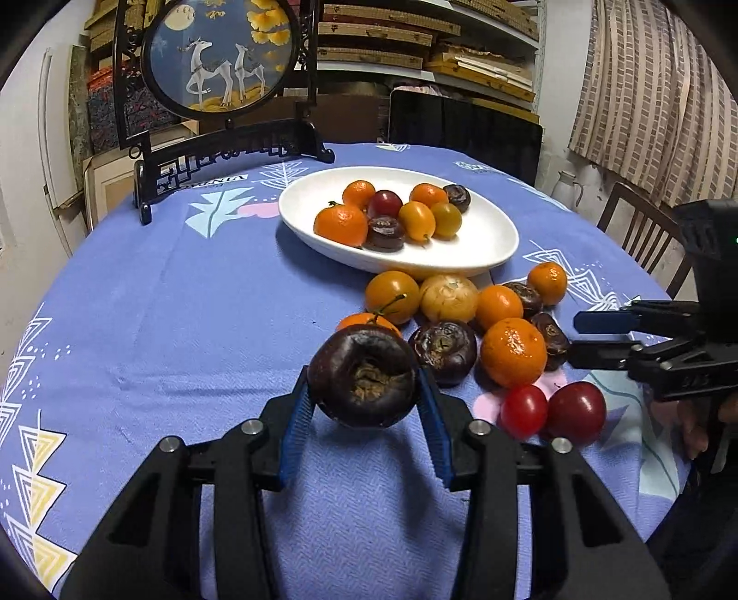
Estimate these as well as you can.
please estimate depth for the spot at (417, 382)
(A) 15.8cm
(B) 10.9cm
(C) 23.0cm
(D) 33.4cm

(B)

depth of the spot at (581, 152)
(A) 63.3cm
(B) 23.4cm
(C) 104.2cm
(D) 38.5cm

(C)

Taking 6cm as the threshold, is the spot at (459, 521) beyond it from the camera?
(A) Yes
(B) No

(A)

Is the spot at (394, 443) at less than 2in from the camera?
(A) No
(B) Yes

(A)

